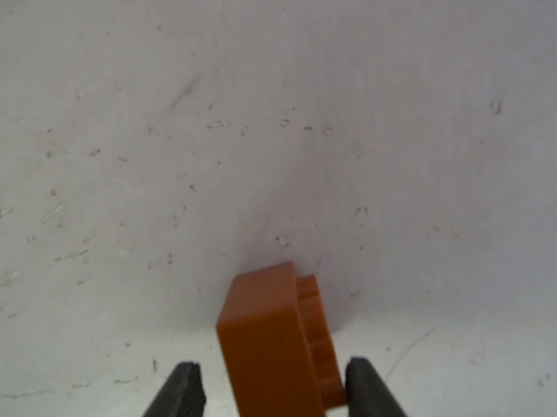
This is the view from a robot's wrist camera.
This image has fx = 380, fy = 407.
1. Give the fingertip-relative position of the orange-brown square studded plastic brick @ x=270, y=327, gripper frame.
Left by 0.000m / up by 0.020m / back by 0.001m.
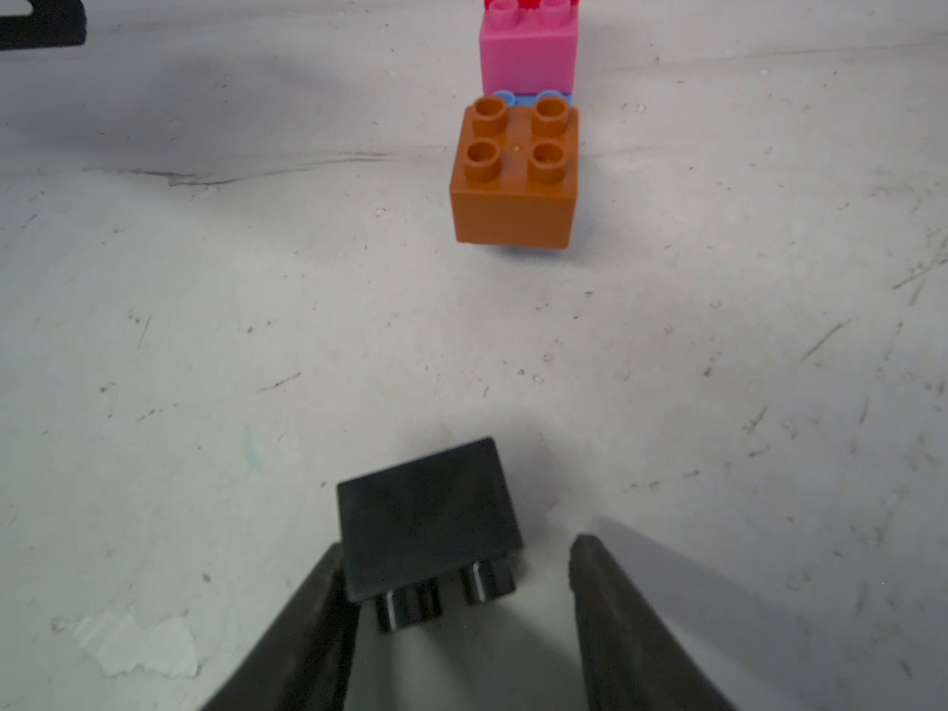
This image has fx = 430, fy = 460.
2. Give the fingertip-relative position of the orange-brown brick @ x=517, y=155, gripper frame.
Right by 0.013m / up by 0.073m / forward by 0.054m.
